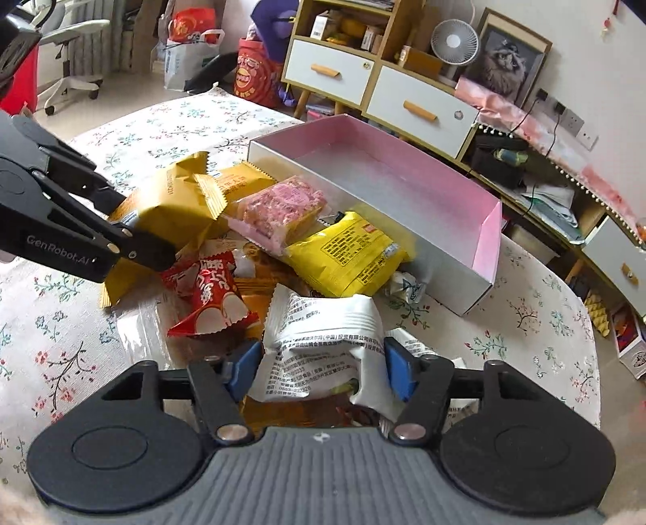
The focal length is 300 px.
[request] Say the depth of the pink rice-crisp packet at (283, 210). A rough figure will do. Don't use digits.
[reply] Eight inches.
[request] Which is at a greater distance from the camera, the red packet at (214, 299) or the open box at (444, 279)?
[reply] The open box.
[request] Am I right that the lemon-yellow packet at (347, 259) is closer to the camera than the yellow waffle sandwich packet at (174, 206), or not?
[reply] No.
[request] Could you check if the crumpled white packet at (323, 347) is closer to the camera than 10 inches?
[reply] Yes.
[request] How far into the scene is the small fan at (454, 43), counting from the camera? A rough figure will do. Don't use digits.
[reply] Twenty-nine inches.
[request] Of the spot at pixel (356, 77) and the spot at pixel (226, 272), which is a longer way from the camera?
[reply] The spot at pixel (356, 77).
[request] Looking at this photo, what's the depth of the spot at pixel (541, 117)? A rough figure will do. Don't use digits.
[reply] Thirty-one inches.
[request] What's the depth to the spot at pixel (198, 311)? A rough figure will do. Don't use digits.
[reply] Six inches.
